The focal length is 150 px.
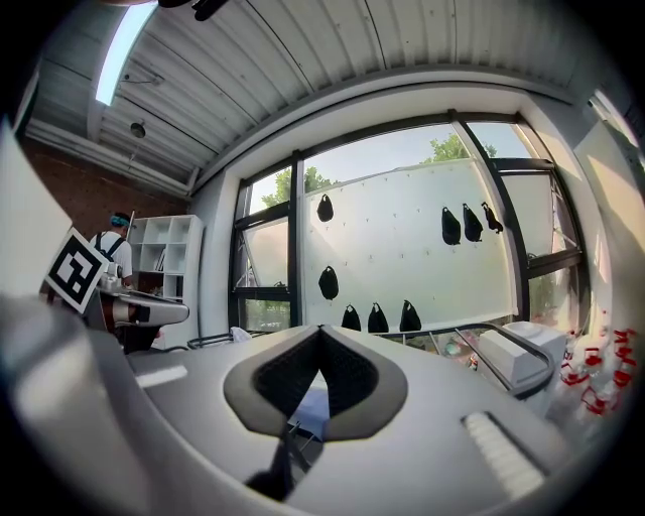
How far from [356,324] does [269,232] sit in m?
1.259

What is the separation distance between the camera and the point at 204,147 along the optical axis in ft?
4.692

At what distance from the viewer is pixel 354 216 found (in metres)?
1.186

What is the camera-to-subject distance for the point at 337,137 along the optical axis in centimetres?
133.0

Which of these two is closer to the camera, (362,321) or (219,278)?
(362,321)

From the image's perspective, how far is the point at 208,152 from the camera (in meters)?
1.531

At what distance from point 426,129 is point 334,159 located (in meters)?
0.951

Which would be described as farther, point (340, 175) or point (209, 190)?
point (209, 190)

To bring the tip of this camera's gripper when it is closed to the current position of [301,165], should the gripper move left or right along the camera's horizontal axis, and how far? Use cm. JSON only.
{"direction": "left", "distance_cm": 22.6}

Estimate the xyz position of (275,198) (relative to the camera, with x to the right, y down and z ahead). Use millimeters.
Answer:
(-531, -615, 1588)

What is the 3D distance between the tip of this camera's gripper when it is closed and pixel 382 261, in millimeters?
1030

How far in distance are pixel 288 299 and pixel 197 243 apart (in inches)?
48.26

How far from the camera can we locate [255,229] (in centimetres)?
170.8

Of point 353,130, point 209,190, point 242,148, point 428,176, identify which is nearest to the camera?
point 428,176

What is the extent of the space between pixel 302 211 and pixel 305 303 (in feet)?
2.740

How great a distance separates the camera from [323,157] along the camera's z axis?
1427mm

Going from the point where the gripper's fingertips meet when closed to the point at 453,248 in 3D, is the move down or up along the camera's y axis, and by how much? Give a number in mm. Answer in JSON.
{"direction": "up", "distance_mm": 88}

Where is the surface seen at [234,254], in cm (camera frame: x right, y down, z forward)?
(-103.3, 1.1, 161.4)

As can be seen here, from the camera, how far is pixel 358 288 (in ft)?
3.562

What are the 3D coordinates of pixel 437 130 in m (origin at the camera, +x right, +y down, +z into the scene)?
(1.048, -1.131, 0.966)

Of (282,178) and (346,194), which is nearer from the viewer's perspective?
(346,194)

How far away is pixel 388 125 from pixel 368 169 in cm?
54.7

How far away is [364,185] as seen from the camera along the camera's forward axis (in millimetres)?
1186

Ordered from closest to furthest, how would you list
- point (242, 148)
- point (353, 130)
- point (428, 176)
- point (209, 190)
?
point (428, 176) < point (353, 130) < point (242, 148) < point (209, 190)

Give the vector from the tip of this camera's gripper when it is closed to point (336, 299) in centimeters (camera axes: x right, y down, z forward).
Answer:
(10.2, 30.4, 103.3)

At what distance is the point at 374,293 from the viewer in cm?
103.1

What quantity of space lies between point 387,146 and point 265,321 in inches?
82.19
